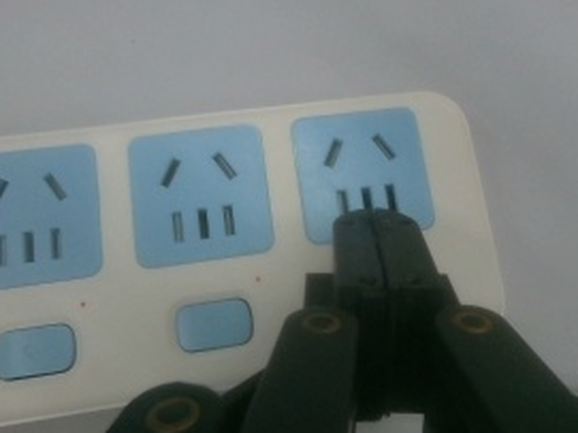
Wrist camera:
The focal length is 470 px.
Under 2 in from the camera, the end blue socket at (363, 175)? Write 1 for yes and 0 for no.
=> 0
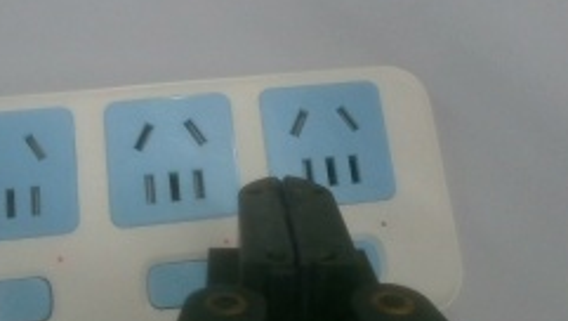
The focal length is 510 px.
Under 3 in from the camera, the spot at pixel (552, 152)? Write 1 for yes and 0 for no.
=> 0
